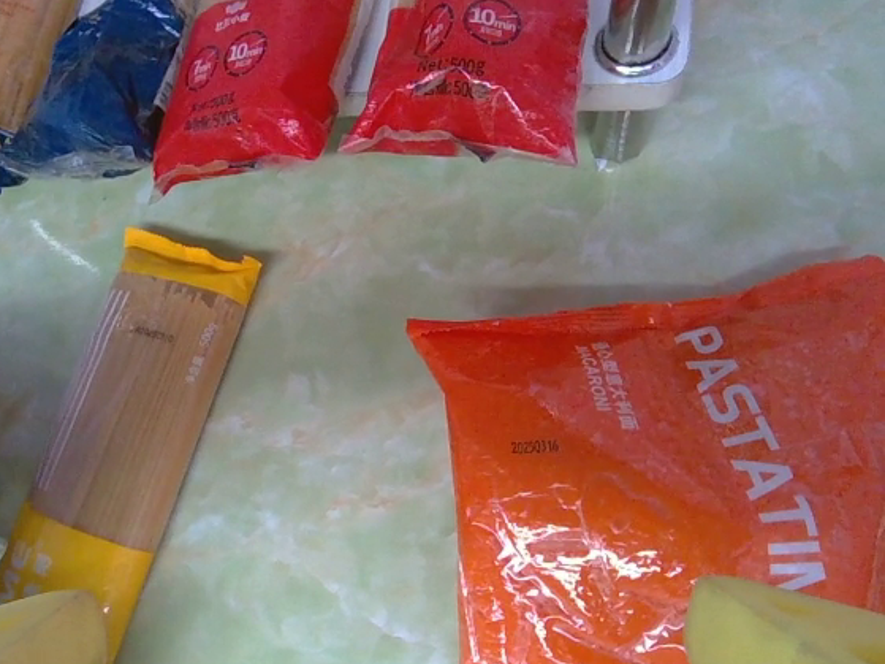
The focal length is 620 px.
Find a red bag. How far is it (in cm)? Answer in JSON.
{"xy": [478, 76], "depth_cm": 21.4}
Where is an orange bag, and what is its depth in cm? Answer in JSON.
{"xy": [643, 449], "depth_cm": 20.7}
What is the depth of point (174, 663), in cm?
28.7
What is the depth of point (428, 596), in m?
0.267
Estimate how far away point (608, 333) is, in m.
0.248
